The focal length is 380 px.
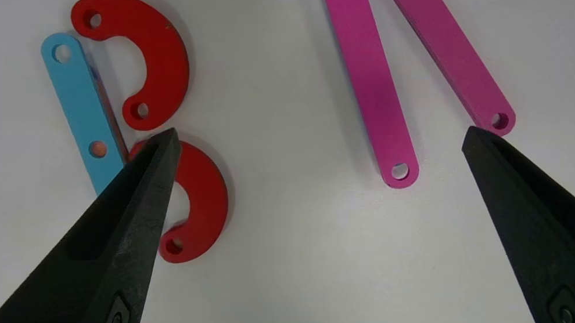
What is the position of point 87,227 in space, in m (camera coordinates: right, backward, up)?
(-0.044, -0.083, -0.014)

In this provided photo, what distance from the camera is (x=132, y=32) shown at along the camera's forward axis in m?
0.19

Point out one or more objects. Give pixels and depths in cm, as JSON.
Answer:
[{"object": "red arcs", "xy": [157, 54], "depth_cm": 19.3}]

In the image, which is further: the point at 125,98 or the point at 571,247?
the point at 125,98

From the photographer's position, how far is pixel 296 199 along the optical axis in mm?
213

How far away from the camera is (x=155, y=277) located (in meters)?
0.23

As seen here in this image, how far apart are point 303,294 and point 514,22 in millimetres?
191

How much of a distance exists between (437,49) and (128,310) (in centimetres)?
18.0

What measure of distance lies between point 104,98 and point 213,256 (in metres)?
0.11

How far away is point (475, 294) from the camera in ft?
0.73

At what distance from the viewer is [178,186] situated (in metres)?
0.21

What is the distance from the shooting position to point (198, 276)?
224mm

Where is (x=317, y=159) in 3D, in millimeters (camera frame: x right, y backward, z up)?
(17, -209, 1)

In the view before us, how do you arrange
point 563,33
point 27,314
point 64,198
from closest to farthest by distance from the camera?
point 27,314 < point 563,33 < point 64,198

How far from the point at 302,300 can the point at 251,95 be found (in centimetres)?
12.4

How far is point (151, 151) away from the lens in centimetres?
11.1

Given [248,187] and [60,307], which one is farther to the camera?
[248,187]

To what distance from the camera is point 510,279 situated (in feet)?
0.72
